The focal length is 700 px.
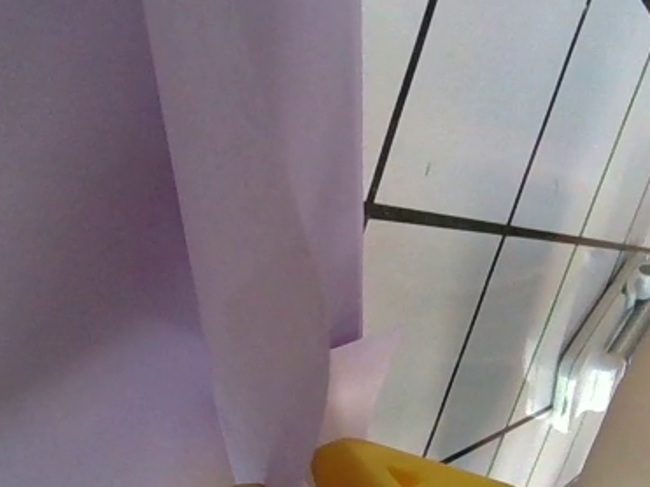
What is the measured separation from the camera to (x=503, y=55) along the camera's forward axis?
0.673 ft

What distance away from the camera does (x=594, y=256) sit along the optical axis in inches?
14.95

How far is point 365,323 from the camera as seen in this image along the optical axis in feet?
0.63

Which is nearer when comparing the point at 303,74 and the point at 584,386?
the point at 303,74

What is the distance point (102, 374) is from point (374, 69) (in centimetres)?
8.8

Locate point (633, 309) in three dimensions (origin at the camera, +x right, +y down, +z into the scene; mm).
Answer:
(185, 40, 439)

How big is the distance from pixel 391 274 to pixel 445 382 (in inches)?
3.31

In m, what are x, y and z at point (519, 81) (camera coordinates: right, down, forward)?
(0.059, -0.049, 0.221)

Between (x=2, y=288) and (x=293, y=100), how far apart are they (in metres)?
0.07

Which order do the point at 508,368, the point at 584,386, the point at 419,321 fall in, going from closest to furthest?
the point at 419,321, the point at 508,368, the point at 584,386

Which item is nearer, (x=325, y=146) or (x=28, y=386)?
(x=28, y=386)

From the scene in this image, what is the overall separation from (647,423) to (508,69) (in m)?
0.54

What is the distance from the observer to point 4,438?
0.10 metres

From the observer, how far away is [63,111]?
0.300 ft

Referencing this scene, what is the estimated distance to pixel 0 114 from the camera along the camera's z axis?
0.09 meters

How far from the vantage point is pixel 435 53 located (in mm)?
173

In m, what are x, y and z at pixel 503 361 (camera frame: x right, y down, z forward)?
(0.077, 0.052, 0.312)

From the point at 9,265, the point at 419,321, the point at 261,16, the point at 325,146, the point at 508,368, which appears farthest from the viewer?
the point at 508,368

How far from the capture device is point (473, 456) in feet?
1.07

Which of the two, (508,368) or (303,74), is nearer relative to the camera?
(303,74)

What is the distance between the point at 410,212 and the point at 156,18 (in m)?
0.11

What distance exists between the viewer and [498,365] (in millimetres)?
307

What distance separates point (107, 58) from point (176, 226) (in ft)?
0.10
